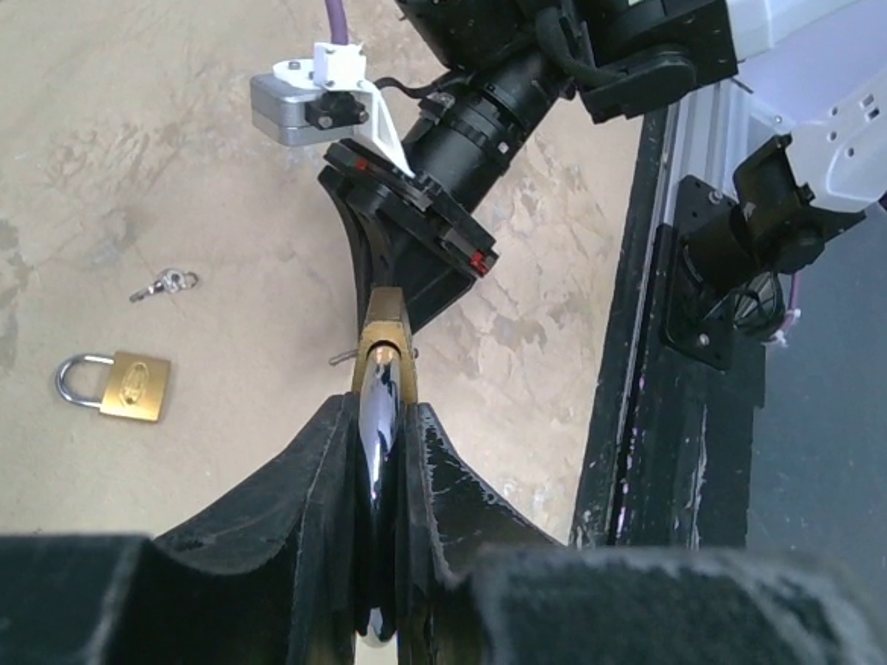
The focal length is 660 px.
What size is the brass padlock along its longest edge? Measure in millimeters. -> 60 mm
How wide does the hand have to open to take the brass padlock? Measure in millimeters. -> 36 mm
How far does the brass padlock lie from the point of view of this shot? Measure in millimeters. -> 367 mm
